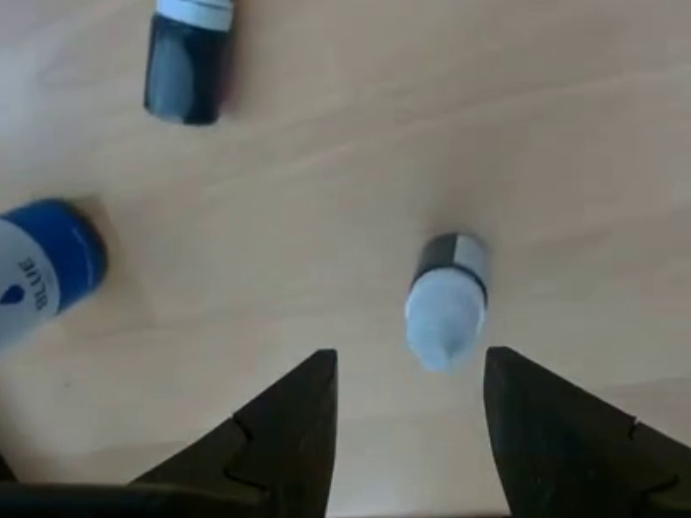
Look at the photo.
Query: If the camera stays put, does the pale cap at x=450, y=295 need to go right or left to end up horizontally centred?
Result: left
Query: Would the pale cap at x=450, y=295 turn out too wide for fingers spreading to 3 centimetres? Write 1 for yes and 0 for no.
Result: 0
